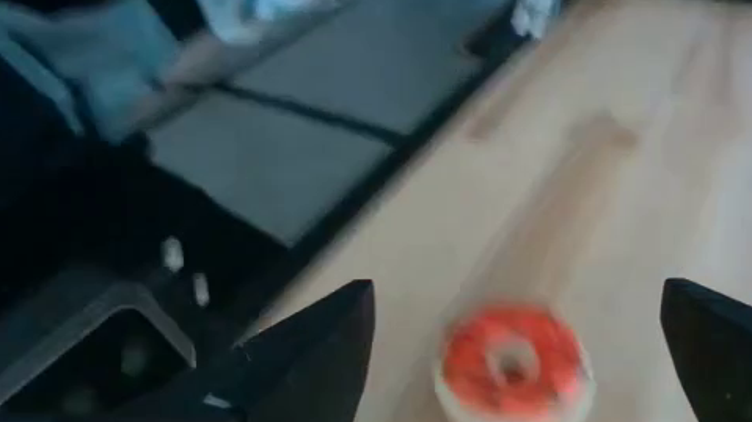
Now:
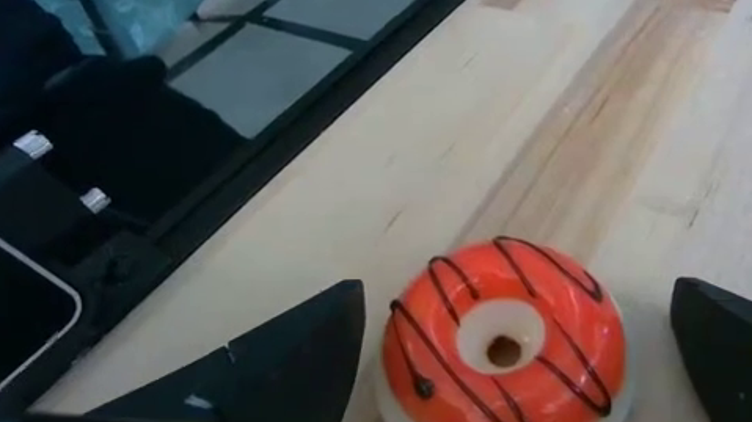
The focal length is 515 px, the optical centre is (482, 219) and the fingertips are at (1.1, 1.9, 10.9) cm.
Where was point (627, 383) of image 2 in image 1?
[583, 397]
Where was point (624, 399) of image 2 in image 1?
[581, 406]
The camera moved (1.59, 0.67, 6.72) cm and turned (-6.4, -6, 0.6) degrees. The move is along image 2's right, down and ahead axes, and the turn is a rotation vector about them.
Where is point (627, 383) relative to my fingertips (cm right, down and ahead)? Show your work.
Match in image 1: (583, 397)
Lens distortion: small
Without the rotation = (583, 397) rotated by (6.4, 6, -0.6) degrees = (638, 337)
Parallax in y = 337 - 383 = -46 px
Pixels from centre = 337 - 219 = 118 px
Depth = (focal length · move down - pixels from centre · move ahead) / parallax = (515 · 0.67 - 118 · 6.72) / (-46) = (345.05 - 792.96) / (-46) = -447.91 / (-46) = 9.7 cm
Right of the camera = (x - centre x) · depth / focal length = (627 - 482) · 9.7 / 515 = 2.7 cm
Down from the camera = (y - centre y) · depth / focal length = (383 - 219) · 9.7 / 515 = 3.1 cm
Offset = (right, down, depth) - fingertips = (2.7, 3.1, 9.7) - (1.1, 1.9, 10.9) = (1.6, 1.2, -1.2) cm
Between the fingers? yes
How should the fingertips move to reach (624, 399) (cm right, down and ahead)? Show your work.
Match in image 1: (581, 406)
Lens distortion: small
Without the rotation = (581, 406) rotated by (6.4, 6, -0.6) degrees = (636, 346)
Parallax in y = 346 - 399 = -53 px
Pixels from centre = 346 - 219 = 127 px
Depth = (focal length · move down - pixels from centre · move ahead) / parallax = (515 · 0.67 - 127 · 6.72) / (-53) = (345.05 - 853.44) / (-53) = -508.39 / (-53) = 9.6 cm
Right of the camera = (x - centre x) · depth / focal length = (624 - 482) · 9.6 / 515 = 2.6 cm
Down from the camera = (y - centre y) · depth / focal length = (399 - 219) · 9.6 / 515 = 3.4 cm
Offset = (right, down, depth) - fingertips = (2.6, 3.4, 9.6) - (1.1, 1.9, 10.9) = (1.5, 1.5, -1.3) cm
Between the fingers? yes
